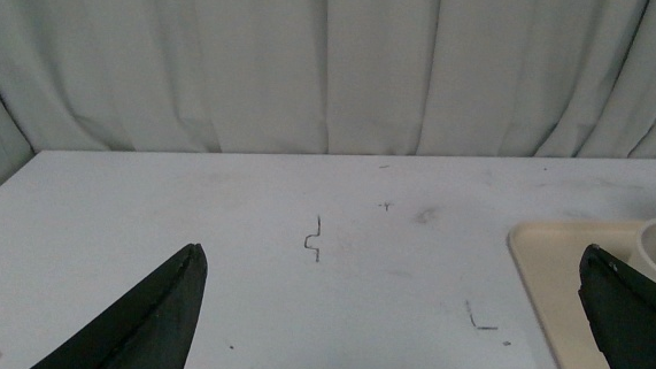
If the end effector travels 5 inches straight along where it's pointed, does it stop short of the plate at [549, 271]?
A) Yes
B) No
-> A
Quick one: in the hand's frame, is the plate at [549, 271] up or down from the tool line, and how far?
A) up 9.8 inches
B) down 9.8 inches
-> B
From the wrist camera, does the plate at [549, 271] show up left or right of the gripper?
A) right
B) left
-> A
